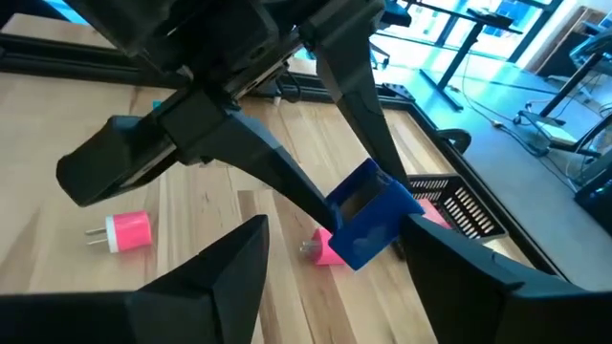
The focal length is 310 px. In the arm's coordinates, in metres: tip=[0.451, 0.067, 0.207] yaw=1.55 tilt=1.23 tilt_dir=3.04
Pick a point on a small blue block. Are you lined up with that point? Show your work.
Small blue block: at (375, 199)
Where the gripper would land if lowered straight down: (338, 233)
Gap right in the picture ~ 0.011 m
Gap up in the picture ~ 0.008 m
Picture right, in the arm's axes = (cos(yaw), sin(yaw)) = (cos(1.55), sin(1.55)) = (0.021, 1.000)
Picture up, in the arm's axes = (-sin(yaw), cos(yaw)) = (-1.000, 0.021)
Move = gap right * picture right + gap up * picture up = 0.011 * (0.021, 1.000) + 0.008 * (-1.000, 0.021) = (-0.008, 0.011) m
Target = tip + move = (0.451, 0.067) + (-0.008, 0.011) = (0.443, 0.078) m
Length of the move = sqrt((-0.008)**2 + 0.011**2) = 0.014 m
Lined up (within 0.02 m)? 0.014 < 0.02, so yes
